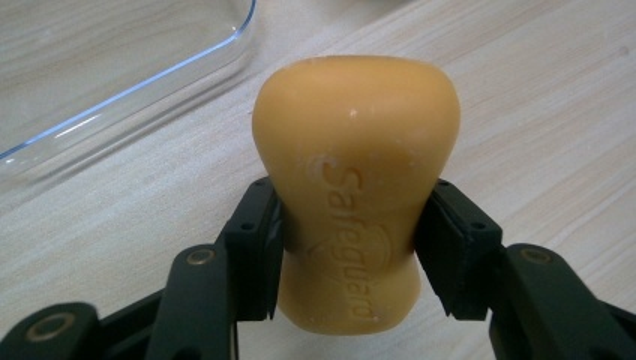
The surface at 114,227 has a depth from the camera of 0.136 metres.
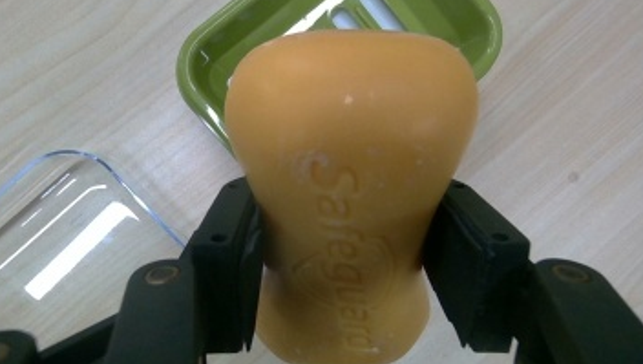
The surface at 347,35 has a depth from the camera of 0.075 metres.
